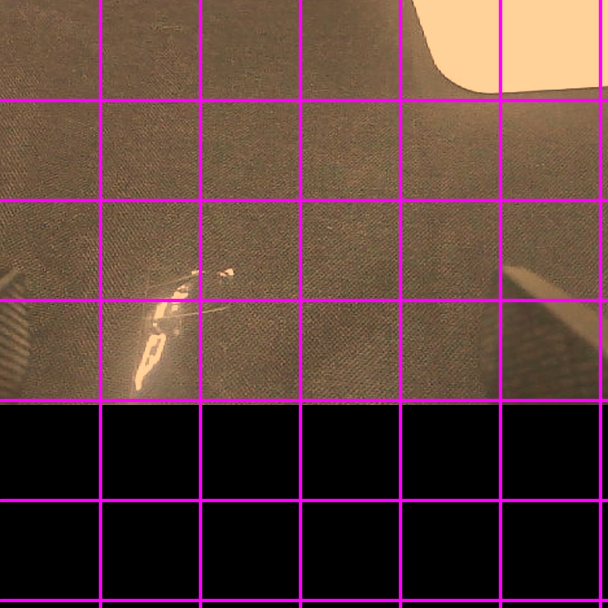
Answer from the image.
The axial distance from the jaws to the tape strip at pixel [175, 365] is 163 mm.
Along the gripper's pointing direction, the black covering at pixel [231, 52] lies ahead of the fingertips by 328 mm.
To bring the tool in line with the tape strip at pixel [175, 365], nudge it left.
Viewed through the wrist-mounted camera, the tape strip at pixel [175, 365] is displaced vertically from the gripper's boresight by 145 mm down.
